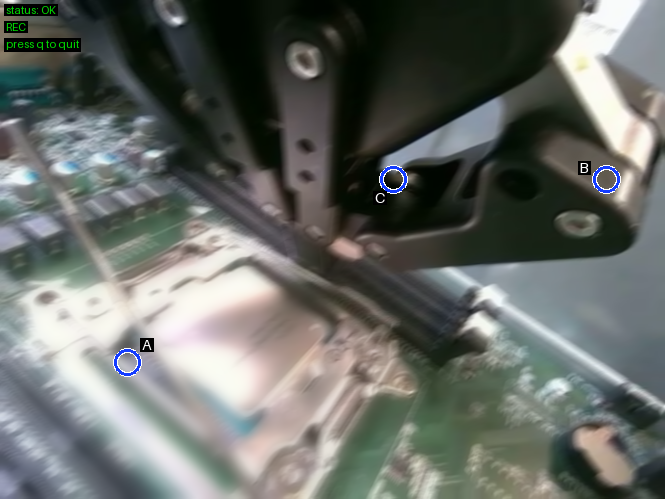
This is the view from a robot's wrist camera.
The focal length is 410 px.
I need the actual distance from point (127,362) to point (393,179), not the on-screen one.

Between point (127,362) and point (393,179), the distance is 84 mm.

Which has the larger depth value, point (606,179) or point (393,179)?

Given point (606,179) and point (393,179), the farther one from the lens is point (393,179).

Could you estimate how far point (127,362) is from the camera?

Point (127,362) is at a depth of 105 mm.

